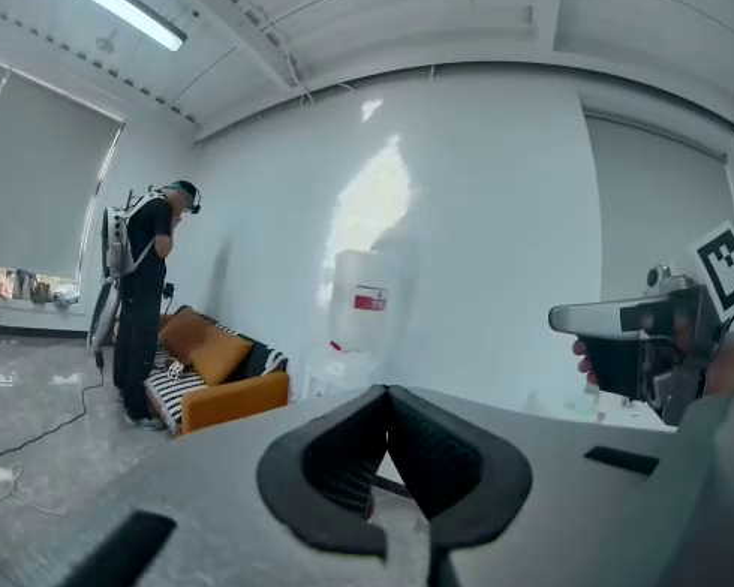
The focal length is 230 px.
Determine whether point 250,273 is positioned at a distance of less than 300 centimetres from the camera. Yes
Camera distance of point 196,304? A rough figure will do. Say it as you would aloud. Two hundred one centimetres
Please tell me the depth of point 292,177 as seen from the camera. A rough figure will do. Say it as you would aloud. One hundred fifty-six centimetres
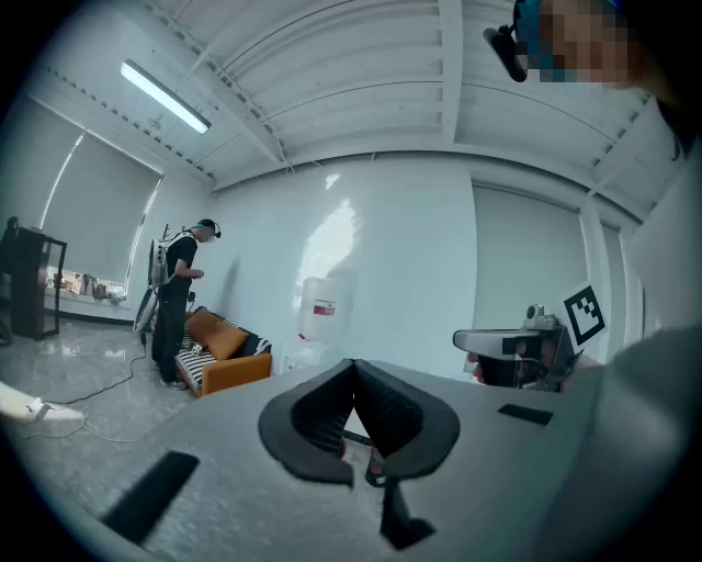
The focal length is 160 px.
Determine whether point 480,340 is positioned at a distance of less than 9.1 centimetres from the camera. No
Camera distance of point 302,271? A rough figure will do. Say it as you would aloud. One hundred fifty-four centimetres
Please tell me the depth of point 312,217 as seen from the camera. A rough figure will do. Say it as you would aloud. One hundred sixty-three centimetres
